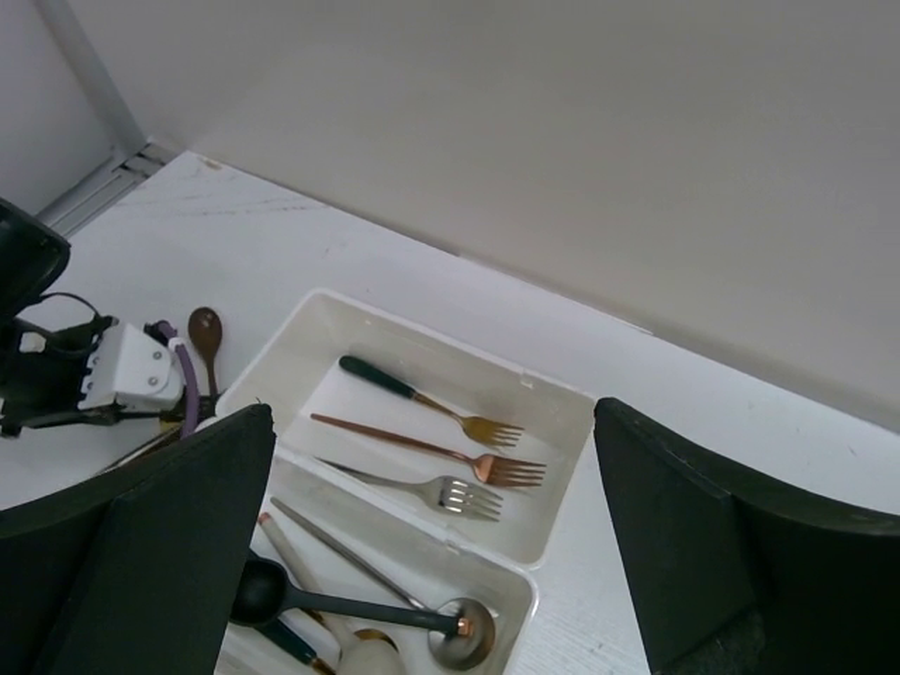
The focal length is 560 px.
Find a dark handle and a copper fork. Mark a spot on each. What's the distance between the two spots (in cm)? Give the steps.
Dark handle: pixel (352, 364), depth ≈ 53.1 cm
Copper fork: pixel (495, 435), depth ≈ 49.1 cm
Difference across the image ≈ 14.7 cm
Depth difference = 53.1 − 49.1 = 4.0 cm
Total distance = √(difference across the image² + depth difference²) = √(14.7² + 4.0²) = 15.2 cm
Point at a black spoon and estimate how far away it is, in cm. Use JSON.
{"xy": [267, 594], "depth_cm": 39.6}
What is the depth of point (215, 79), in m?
0.612
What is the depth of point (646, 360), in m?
0.544
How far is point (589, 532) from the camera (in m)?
0.450
